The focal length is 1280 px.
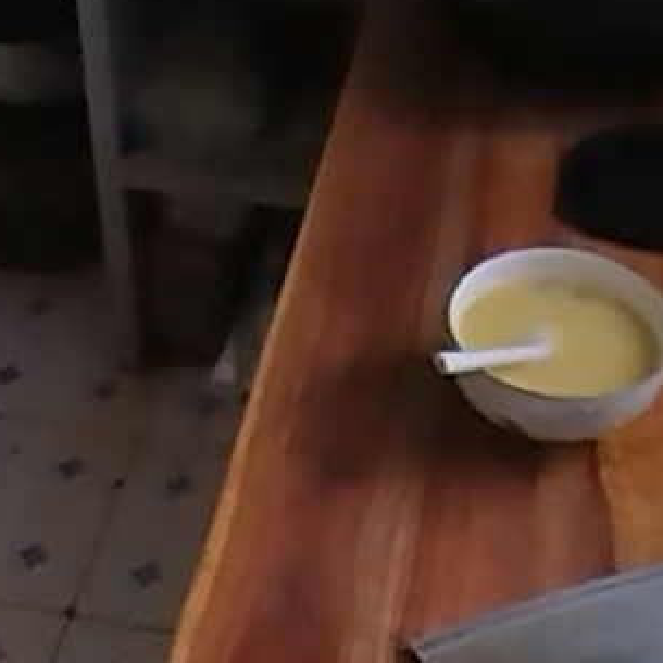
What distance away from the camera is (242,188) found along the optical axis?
173.0cm

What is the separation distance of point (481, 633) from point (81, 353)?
1302 mm

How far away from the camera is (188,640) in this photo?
2.209 feet

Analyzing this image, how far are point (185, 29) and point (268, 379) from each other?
0.924 m

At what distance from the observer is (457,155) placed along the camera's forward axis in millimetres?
1035

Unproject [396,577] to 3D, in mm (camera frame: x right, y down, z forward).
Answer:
(36, 137, 713)

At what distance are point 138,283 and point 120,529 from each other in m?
0.343

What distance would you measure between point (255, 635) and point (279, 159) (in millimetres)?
1069

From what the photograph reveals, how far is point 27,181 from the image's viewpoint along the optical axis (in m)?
1.818

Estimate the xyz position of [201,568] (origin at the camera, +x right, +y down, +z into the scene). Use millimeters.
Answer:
(-73, 132, 710)

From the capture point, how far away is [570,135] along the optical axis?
3.450 ft

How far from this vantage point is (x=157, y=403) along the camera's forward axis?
183.6 cm

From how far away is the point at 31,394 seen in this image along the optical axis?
1.865 m

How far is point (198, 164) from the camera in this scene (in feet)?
5.596

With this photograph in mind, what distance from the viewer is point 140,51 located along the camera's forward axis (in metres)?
1.681

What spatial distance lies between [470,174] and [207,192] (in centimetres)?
76.5

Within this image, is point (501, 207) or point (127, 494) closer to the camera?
point (501, 207)

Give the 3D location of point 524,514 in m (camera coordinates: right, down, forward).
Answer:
(0.112, 0.106, 0.748)

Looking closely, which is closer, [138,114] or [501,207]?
[501,207]

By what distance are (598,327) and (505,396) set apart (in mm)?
82
